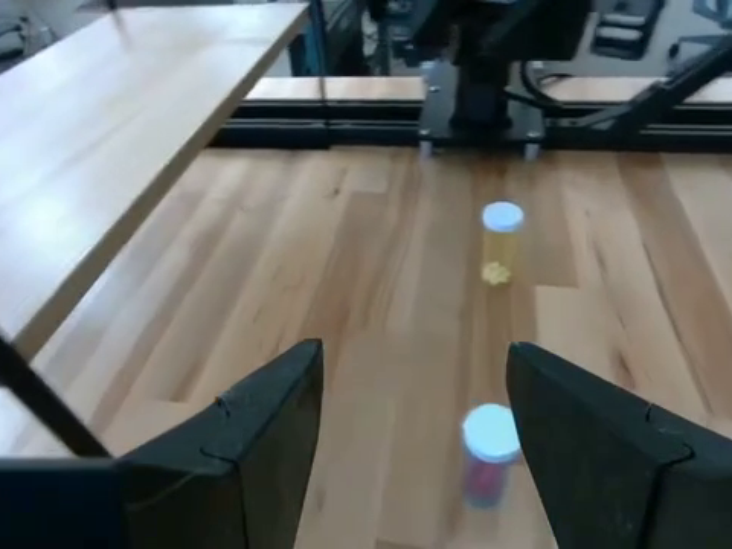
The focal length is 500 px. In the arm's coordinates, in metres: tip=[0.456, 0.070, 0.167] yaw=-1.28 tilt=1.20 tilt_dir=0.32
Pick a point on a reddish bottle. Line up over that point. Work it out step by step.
Reddish bottle: at (488, 450)
Going straight down, the gripper lands: below the image
Offset right in the image: about 0.028 m
Offset up in the image: about 0.044 m
Image right, in the arm's axes = (cos(yaw), sin(yaw)) = (cos(-1.28), sin(-1.28)) = (0.287, -0.958)
Image up, in the arm's axes = (-sin(yaw), cos(yaw)) = (0.958, 0.287)
Move = offset right * image right + offset up * image up = 0.028 * (0.287, -0.958) + 0.044 * (0.958, 0.287) = (0.050, -0.014) m
Goal = tip + move = (0.456, 0.070) + (0.050, -0.014) = (0.506, 0.056) m
Length of the move = sqrt(0.050^2 + (-0.014)^2) = 0.052 m
Lined up already (within 0.02 m)? 0.052 >= 0.02, so no
